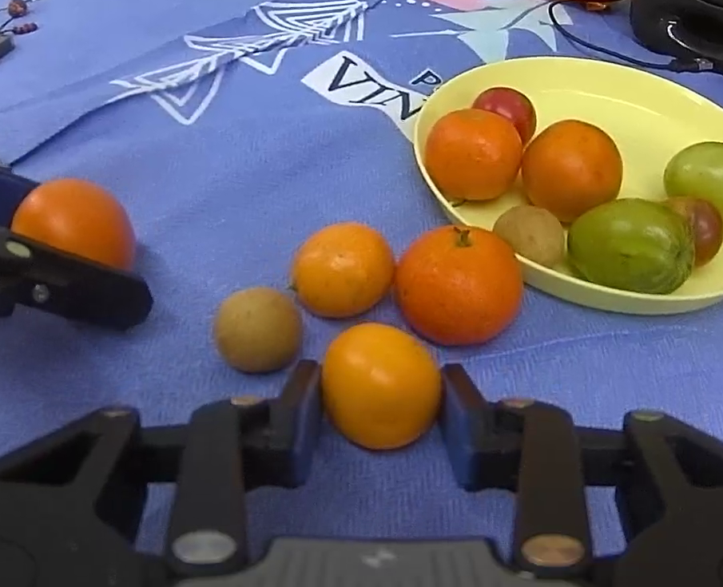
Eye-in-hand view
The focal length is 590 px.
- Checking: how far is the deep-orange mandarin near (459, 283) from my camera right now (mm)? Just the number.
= 176
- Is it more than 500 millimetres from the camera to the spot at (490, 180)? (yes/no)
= no
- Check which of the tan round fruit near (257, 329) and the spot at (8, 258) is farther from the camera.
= tan round fruit near (257, 329)
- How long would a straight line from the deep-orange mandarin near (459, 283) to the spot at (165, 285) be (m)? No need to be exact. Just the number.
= 0.10
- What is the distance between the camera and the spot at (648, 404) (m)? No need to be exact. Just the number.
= 0.17
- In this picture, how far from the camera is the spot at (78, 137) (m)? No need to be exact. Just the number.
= 0.27
